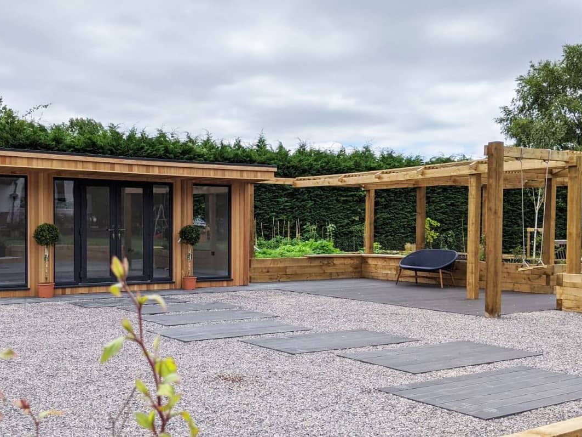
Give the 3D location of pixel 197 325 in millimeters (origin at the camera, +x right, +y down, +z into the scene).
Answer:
(-1039, 1190, 7262)

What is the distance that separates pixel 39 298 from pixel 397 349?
605cm

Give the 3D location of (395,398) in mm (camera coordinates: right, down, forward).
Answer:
(676, 1168, 4302)

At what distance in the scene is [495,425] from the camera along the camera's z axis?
12.2 feet

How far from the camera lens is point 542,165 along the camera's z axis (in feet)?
32.3

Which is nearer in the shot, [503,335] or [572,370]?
[572,370]

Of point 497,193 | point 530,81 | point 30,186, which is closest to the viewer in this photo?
point 497,193

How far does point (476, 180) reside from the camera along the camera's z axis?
10.5 m

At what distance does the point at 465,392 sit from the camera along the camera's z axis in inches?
175

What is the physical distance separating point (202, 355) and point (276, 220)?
374 inches

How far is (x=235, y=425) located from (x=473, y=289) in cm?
726

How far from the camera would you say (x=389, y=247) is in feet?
53.8

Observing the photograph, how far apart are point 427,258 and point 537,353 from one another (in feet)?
21.3

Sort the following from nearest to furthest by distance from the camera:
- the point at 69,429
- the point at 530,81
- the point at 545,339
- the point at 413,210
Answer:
the point at 69,429
the point at 545,339
the point at 413,210
the point at 530,81

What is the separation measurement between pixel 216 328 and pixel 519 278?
6.42 metres

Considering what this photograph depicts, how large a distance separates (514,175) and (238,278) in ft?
16.9

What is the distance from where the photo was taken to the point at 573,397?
4349 millimetres

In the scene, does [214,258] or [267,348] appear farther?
[214,258]

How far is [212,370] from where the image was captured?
5.05 m

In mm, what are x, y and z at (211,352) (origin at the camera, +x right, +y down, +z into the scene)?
(-700, 1181, 5769)

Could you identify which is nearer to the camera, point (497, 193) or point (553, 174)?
point (497, 193)

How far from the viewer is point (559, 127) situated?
71.1 feet

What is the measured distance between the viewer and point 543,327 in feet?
24.5
